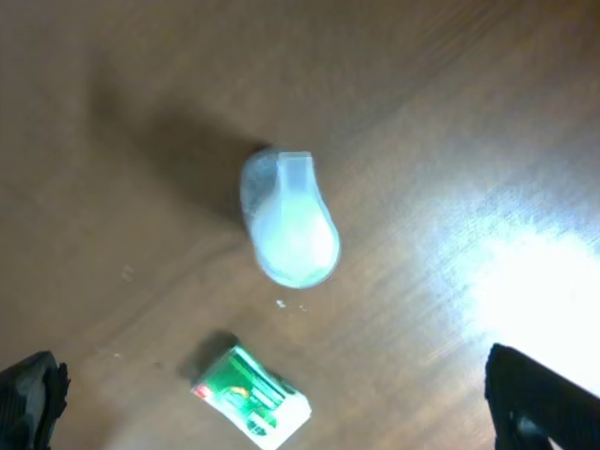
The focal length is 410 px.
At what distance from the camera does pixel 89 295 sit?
1.101 feet

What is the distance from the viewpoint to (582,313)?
38.1cm

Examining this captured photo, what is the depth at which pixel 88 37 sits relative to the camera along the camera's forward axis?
0.980ft

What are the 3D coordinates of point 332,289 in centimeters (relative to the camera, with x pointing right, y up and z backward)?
(2.7, -5.5, -35.5)

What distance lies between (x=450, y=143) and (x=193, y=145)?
0.674 ft

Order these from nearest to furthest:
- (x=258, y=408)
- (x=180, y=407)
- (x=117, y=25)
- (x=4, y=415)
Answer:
(x=4, y=415) → (x=117, y=25) → (x=258, y=408) → (x=180, y=407)

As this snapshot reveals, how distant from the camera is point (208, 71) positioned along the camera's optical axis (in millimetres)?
312

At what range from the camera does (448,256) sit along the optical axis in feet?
1.178

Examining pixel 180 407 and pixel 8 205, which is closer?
pixel 8 205

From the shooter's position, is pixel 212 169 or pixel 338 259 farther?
pixel 338 259

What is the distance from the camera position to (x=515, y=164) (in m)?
0.350

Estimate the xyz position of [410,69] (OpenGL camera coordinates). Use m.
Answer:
(0.084, 0.121, -0.327)

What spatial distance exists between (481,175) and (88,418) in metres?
0.403

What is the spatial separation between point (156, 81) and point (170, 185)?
82 millimetres

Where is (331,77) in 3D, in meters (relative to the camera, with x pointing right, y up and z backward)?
(0.024, 0.114, -0.323)

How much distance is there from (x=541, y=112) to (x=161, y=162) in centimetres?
30.4

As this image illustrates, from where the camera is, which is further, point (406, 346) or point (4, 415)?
point (406, 346)

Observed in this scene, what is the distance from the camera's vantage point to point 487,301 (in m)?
0.370

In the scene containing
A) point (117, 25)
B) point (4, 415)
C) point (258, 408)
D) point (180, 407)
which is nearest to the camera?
point (4, 415)

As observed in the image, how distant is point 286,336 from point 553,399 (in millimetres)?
297

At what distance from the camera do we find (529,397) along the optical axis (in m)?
0.082

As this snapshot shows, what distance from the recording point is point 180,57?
0.309 m

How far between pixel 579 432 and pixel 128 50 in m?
0.337
